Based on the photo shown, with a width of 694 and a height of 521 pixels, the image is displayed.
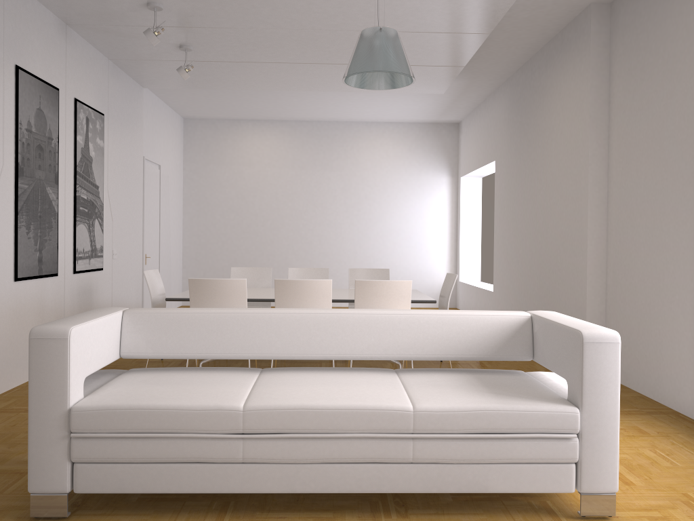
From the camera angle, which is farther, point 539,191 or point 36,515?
point 539,191

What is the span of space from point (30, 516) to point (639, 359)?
4538 mm

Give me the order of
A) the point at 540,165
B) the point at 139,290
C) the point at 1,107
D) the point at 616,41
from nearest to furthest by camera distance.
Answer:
the point at 1,107 < the point at 616,41 < the point at 540,165 < the point at 139,290

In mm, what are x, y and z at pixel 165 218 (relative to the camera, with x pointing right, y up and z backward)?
(-3047, 498, -10060)

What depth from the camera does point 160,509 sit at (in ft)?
9.06

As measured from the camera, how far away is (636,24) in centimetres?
516

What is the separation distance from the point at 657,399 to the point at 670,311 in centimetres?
74

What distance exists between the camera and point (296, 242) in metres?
11.3

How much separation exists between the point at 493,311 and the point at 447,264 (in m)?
8.12

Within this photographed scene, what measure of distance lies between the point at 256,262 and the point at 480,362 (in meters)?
6.02

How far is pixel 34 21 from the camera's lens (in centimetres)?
524

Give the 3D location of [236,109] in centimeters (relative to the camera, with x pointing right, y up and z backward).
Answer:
(-191, 239, -1041)

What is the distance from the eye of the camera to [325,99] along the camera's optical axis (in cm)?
959

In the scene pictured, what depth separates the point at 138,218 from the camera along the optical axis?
8.16 metres

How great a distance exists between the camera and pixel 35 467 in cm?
261

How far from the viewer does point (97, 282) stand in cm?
672

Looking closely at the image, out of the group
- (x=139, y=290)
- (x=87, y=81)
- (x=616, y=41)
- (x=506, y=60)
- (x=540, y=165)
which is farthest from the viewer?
(x=139, y=290)

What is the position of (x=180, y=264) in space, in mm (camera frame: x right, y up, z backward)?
(-3088, -315, -11154)

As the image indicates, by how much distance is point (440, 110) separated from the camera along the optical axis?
10.3 meters

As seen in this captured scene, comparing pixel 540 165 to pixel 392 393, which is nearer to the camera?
pixel 392 393

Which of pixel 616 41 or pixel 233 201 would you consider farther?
pixel 233 201

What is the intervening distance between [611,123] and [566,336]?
346 centimetres

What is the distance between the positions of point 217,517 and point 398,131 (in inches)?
372
